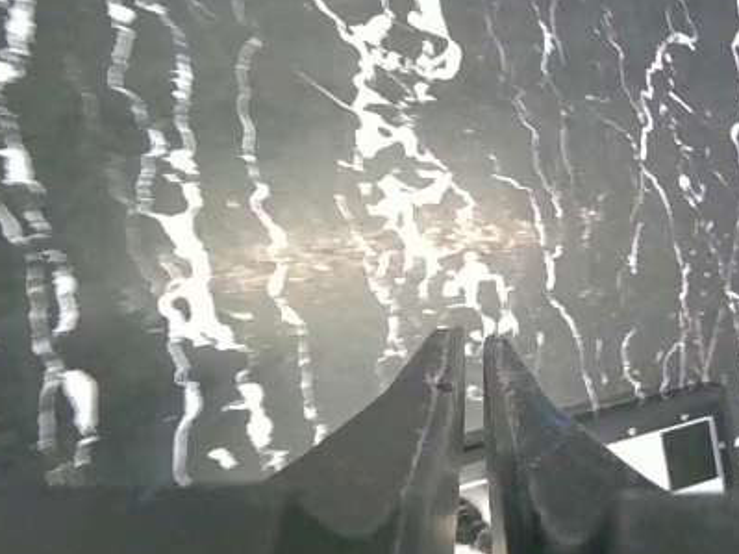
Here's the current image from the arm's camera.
[INFO] camera depth of the surface at (x=597, y=336): 0.407 meters
[INFO] larger camera distance the surface at (x=428, y=456) or the surface at (x=439, y=302): the surface at (x=439, y=302)
[INFO] the surface at (x=551, y=80) camera distance: 0.408 meters
[INFO] range to the surface at (x=169, y=301): 0.364 meters
[INFO] depth of the surface at (x=536, y=354): 0.400 meters
[INFO] measured depth of the surface at (x=102, y=234): 0.359 meters
